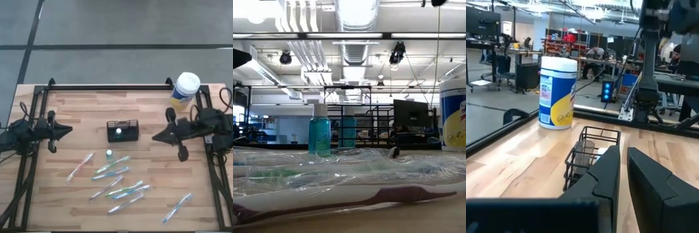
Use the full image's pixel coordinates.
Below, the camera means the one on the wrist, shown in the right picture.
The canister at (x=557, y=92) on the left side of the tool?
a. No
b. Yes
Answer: b.
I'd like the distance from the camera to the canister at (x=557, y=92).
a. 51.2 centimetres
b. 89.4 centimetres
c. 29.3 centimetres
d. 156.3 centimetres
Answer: a.
